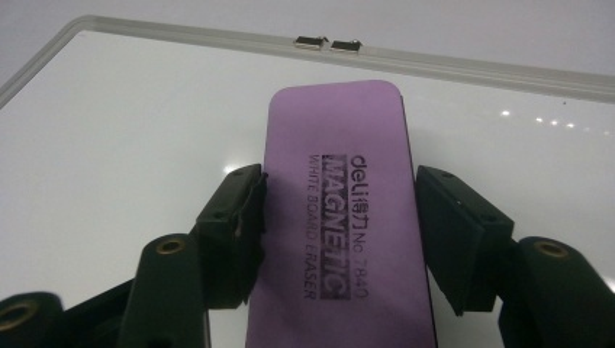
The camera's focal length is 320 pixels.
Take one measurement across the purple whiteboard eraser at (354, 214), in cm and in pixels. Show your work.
Actual size ≈ 4.1 cm
Edges: (266, 214), (417, 214)
Size in the image = 417 - 266 = 151 px
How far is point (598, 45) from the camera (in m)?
0.18
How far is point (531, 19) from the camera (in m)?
0.20
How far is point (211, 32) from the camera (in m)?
0.23
